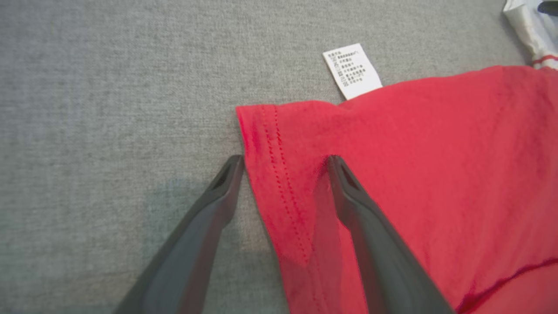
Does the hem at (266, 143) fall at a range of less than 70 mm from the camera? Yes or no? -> No.
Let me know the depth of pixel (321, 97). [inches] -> About 4.4 in from the camera.
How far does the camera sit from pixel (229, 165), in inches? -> Estimated at 3.6 in.
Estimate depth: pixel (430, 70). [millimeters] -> Pixel (430, 70) sits about 137 mm away.
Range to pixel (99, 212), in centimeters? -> Close to 8.1 cm.
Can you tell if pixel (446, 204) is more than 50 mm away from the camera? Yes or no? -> Yes.
